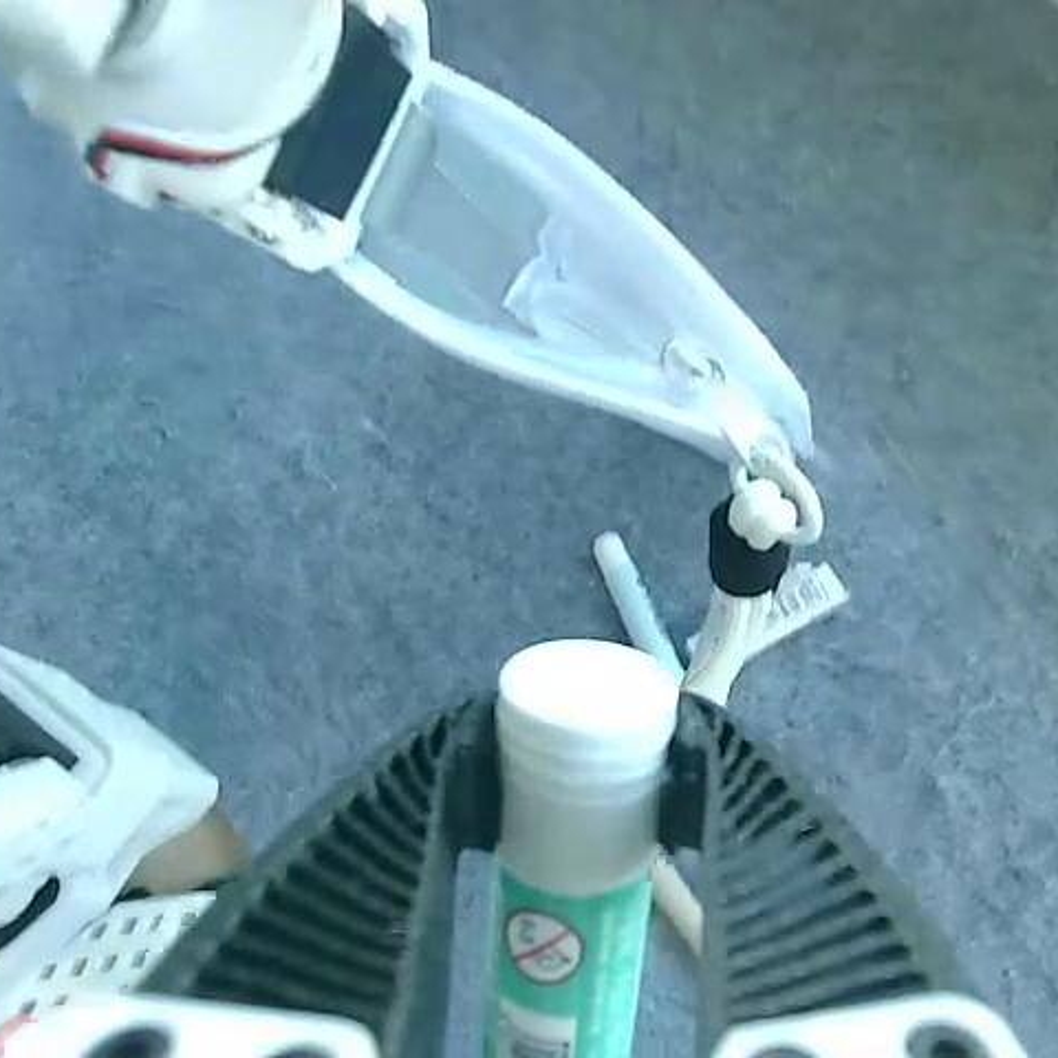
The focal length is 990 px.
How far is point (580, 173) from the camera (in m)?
0.19
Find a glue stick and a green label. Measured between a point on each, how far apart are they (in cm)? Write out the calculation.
Glue stick: pixel (587, 710), depth ≈ 11.4 cm
Green label: pixel (571, 953), depth ≈ 12.3 cm
Offset in the image plane ≈ 3.2 cm
Depth offset = 12.3 - 11.4 = 0.9 cm
Distance = √(offset in the image plane² + depth offset²) = √(3.2² + 0.9²) = 3.3 cm
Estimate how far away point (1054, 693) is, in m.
0.36
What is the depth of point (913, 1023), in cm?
7.4
